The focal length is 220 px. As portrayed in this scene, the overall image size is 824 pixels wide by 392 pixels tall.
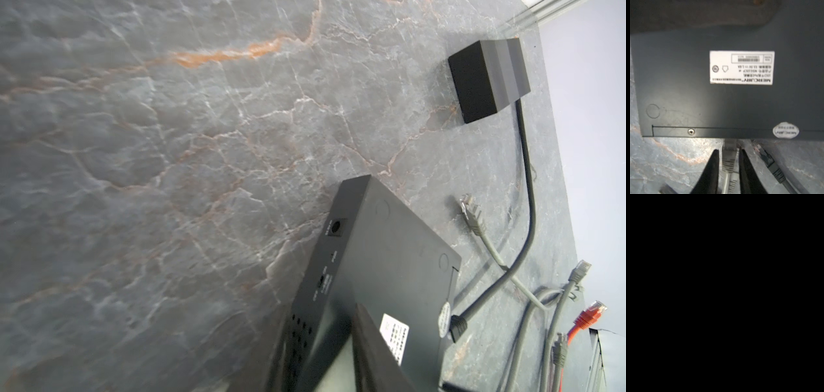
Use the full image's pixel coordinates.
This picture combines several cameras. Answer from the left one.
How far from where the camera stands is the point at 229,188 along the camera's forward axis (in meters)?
0.099

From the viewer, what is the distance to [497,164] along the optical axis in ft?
0.894

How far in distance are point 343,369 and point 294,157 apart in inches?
3.43

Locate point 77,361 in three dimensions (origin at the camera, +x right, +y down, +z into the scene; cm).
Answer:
(-7.6, 4.9, 6.9)

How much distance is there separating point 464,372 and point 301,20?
0.923 feet

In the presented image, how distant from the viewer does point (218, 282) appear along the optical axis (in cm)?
9.3

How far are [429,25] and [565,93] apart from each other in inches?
20.58

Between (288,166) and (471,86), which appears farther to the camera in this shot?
(471,86)

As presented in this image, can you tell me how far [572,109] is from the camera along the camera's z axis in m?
0.479

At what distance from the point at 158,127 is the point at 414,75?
191 millimetres

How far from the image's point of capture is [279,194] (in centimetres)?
11.2

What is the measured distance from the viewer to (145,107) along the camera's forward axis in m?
0.085

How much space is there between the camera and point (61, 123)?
72 millimetres

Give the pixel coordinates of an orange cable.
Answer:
(585, 319)

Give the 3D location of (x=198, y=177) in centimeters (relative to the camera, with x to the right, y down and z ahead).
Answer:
(-5.0, -0.6, 9.2)

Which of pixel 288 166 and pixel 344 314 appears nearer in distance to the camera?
pixel 344 314

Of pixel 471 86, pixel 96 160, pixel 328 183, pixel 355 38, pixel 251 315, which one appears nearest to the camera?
pixel 96 160

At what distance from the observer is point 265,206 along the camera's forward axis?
10.7cm
